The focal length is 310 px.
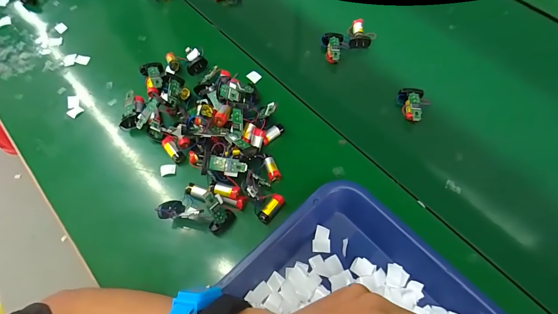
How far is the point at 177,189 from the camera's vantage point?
0.40m

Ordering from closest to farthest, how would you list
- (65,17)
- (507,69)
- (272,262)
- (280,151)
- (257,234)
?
(272,262), (257,234), (280,151), (65,17), (507,69)

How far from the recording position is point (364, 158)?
0.41m

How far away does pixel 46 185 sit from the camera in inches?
15.60

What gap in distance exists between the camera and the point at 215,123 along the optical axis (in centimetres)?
38.7

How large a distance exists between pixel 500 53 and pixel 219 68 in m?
0.81

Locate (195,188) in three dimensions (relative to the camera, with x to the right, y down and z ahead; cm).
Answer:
(-10.3, 3.8, 37.8)

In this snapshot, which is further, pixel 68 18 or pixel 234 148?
pixel 68 18

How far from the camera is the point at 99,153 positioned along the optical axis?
0.42 metres

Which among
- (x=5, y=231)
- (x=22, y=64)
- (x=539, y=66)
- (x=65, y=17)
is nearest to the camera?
(x=22, y=64)

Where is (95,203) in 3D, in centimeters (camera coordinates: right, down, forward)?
(-23.0, 5.9, 38.6)

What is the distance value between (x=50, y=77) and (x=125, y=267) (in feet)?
1.08

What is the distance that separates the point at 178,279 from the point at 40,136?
0.941 feet

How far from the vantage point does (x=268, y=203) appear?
37.0 centimetres

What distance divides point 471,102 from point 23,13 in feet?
3.58

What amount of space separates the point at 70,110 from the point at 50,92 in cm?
5.1

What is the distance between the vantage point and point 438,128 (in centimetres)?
101.6

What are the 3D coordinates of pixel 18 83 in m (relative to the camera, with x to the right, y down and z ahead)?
(-0.397, -0.112, 0.468)

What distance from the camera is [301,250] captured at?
35.6 cm

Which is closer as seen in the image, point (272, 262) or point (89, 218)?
point (272, 262)

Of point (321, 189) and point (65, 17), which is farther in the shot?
point (65, 17)

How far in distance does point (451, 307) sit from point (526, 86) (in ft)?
2.35

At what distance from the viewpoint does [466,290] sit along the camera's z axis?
0.30m
